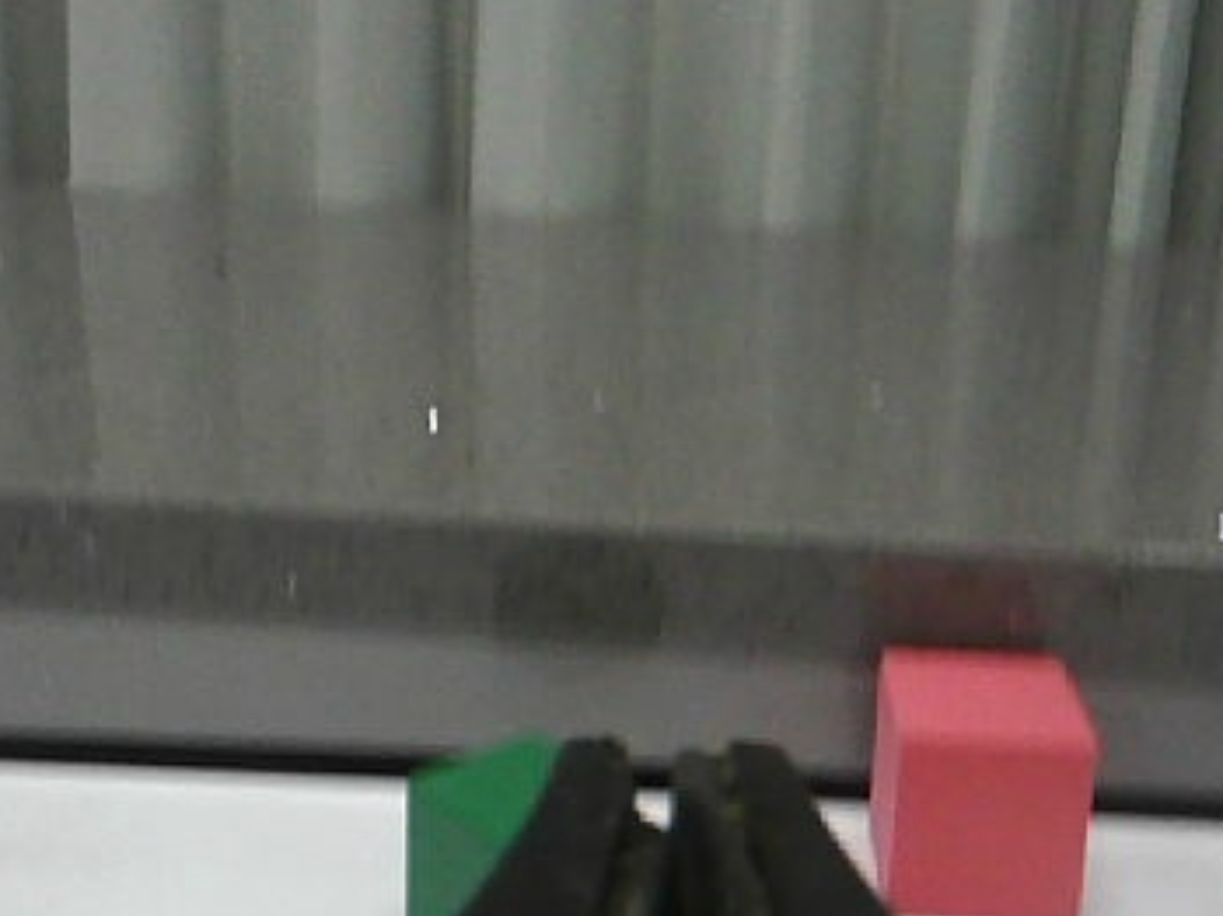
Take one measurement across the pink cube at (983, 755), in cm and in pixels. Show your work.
Real size ≈ 8.3 cm
Edges: (976, 914), (989, 655)
Size in the image = √((989 - 976)² + (914 - 655)²) = 259 px
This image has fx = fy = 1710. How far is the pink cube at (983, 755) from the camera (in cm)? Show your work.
Depth = focal length · real size / size in the image = 1710 · 8.3 / 259 = 54.8 cm
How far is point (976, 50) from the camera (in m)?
1.125
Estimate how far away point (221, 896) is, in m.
0.516
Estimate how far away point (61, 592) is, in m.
0.579
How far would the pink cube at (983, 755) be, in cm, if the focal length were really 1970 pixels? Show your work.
Depth = focal length · real size / size in the image = 1970 · 8.3 / 259 = 63.1 cm
